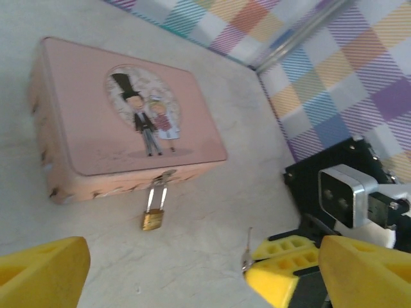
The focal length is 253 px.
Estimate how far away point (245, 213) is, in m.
0.51
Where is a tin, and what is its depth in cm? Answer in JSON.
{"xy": [128, 122], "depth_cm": 30.6}
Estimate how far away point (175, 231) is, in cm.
38.4
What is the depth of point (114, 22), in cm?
50.8
